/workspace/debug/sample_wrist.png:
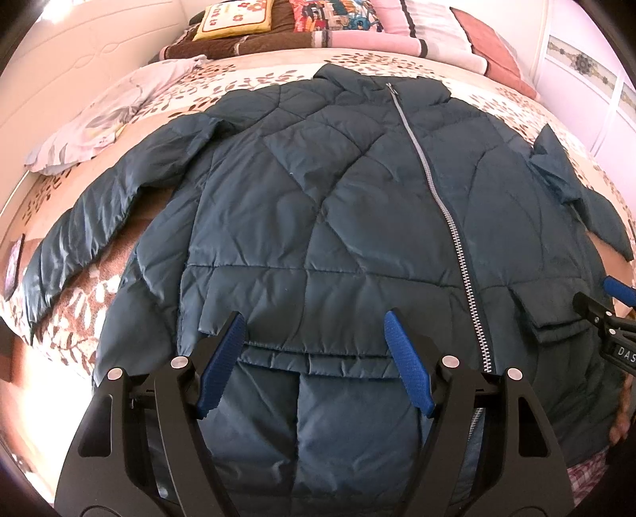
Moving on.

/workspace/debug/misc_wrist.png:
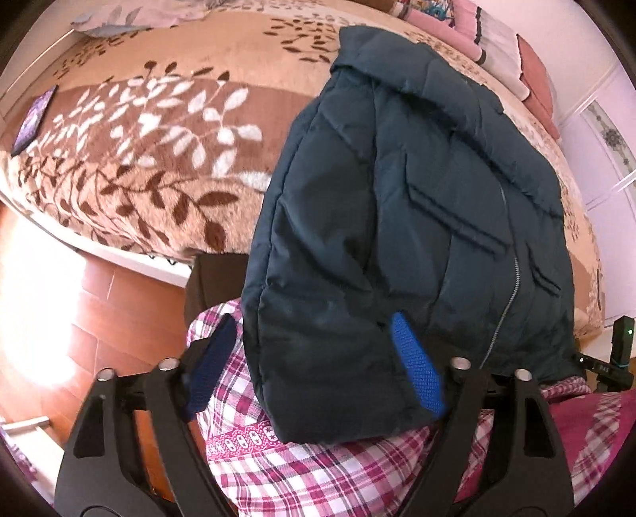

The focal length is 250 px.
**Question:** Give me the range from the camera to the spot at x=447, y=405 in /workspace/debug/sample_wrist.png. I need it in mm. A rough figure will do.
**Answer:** Roughly 50 mm

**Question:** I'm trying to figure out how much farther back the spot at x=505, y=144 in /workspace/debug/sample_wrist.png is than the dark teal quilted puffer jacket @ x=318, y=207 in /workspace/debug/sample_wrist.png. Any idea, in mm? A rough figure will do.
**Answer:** Roughly 90 mm

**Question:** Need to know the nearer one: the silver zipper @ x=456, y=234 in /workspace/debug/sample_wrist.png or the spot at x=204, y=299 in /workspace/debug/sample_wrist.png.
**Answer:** The spot at x=204, y=299 in /workspace/debug/sample_wrist.png

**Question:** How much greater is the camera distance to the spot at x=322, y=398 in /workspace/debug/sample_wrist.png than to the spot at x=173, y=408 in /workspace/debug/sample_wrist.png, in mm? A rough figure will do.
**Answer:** Roughly 62 mm

